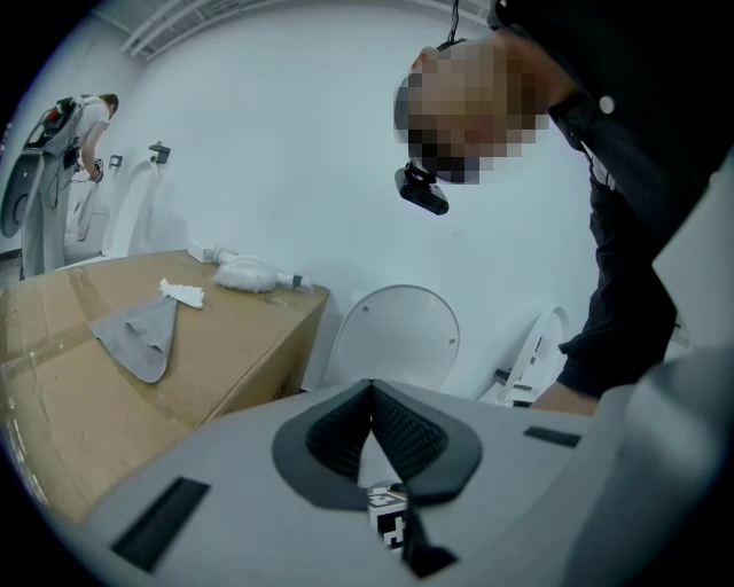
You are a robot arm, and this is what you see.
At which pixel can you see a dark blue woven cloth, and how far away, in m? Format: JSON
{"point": null, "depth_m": null}
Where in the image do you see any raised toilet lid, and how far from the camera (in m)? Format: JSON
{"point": [395, 334], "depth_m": 0.465}
